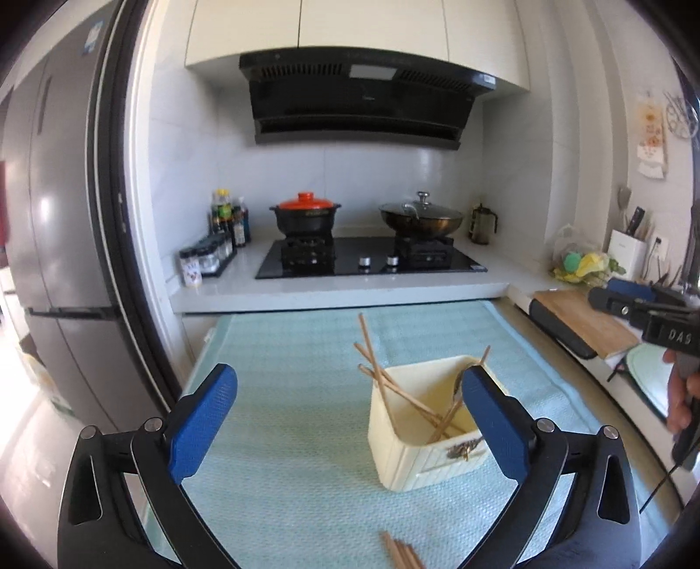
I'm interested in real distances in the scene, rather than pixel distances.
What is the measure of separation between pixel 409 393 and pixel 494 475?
190mm

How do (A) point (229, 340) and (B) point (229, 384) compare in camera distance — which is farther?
(A) point (229, 340)

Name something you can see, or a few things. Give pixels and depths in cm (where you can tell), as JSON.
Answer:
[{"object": "teal mat", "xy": [280, 376], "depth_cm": 48.4}, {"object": "cream utensil box", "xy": [419, 464], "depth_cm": 23.9}, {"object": "fridge", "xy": [57, 244]}]

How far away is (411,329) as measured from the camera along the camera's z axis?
631 mm

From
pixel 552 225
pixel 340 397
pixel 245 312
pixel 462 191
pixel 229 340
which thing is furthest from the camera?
pixel 462 191

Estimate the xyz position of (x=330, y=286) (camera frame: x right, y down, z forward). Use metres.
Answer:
(-0.045, -0.009, 0.713)

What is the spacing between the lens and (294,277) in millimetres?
768

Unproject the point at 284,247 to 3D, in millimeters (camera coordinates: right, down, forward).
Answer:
(-213, -144, 884)

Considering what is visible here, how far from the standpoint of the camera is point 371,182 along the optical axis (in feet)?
3.71

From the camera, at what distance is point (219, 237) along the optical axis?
2.810 feet

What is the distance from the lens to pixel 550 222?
767 millimetres

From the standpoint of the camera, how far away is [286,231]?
878mm

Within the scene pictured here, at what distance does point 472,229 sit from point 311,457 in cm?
121.7

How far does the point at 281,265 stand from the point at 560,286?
957 millimetres

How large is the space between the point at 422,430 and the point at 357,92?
3.421ft

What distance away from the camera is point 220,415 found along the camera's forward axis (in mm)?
90

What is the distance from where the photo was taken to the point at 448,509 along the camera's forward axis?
242 mm

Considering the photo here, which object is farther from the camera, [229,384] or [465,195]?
[465,195]
